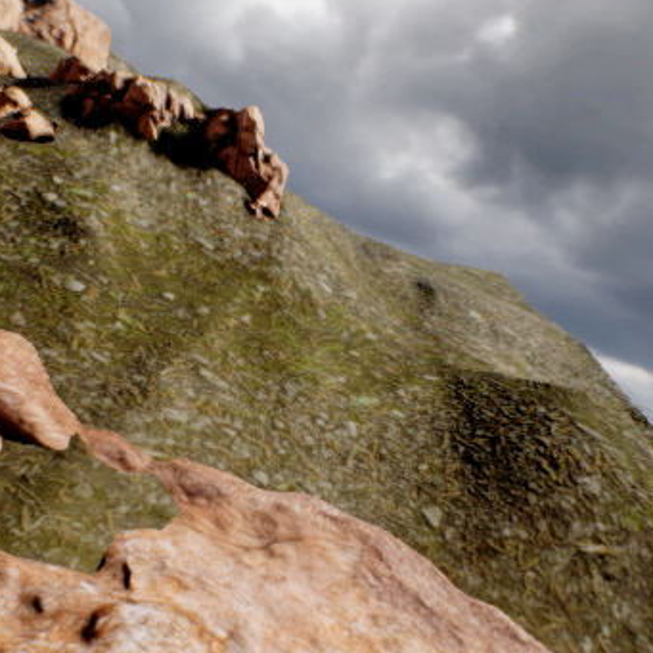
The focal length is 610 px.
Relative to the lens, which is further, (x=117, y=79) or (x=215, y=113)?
(x=215, y=113)

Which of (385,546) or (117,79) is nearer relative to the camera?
(385,546)

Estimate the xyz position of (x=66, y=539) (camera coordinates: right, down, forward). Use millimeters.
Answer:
(-10141, 8266, 22643)

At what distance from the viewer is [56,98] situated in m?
63.8

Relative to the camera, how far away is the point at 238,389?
37179mm

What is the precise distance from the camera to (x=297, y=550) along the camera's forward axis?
2652cm

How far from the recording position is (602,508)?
36.8m

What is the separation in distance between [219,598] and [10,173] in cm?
4223

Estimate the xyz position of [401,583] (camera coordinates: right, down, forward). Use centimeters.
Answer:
(328, 1152, 2672)

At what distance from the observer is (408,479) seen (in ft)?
119

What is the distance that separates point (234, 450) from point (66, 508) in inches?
391

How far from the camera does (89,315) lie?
126ft

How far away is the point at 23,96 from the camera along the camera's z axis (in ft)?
196

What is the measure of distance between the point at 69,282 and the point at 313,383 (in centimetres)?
1758

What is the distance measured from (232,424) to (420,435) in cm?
1335

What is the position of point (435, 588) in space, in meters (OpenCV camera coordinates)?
(4.98, 12.16, 27.65)

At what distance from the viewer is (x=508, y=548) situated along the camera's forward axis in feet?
109

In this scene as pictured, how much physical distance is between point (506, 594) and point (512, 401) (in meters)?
16.2

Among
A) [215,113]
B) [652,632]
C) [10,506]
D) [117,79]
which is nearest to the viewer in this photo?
[10,506]

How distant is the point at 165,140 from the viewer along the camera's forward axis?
206 feet

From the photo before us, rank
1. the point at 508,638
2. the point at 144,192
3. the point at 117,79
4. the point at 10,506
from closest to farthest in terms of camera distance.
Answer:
the point at 10,506 < the point at 508,638 < the point at 144,192 < the point at 117,79

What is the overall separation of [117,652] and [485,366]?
45.5 meters
